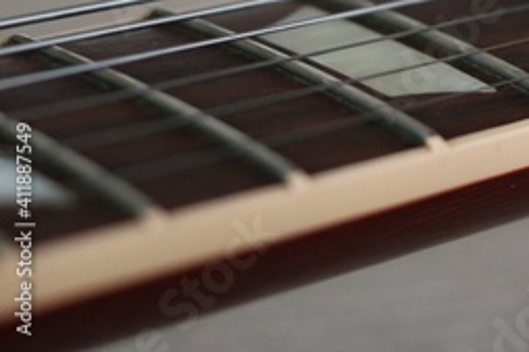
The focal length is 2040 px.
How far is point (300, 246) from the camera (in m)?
0.257
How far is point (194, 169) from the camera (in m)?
0.255
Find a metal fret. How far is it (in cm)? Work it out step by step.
Position in the image: (186, 113)
Opposite edges: (17, 36), (303, 176)
Size in pixels = √((303 - 17)² + (176 - 36)²) = 318 px
Real size ≈ 4.1 cm
Distance = focal length × real size / size in pixels = 2040 × 4.1 / 318 = 26.3 cm
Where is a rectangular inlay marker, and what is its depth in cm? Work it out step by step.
Position in the image: (371, 57)
Opposite edges: (278, 23), (494, 90)
Size in pixels = √((494 - 278)² + (90 - 23)²) = 226 px
Real size ≈ 3.3 cm
Distance = focal length × real size / size in pixels = 2040 × 3.3 / 226 = 29.8 cm
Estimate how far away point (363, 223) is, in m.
0.262
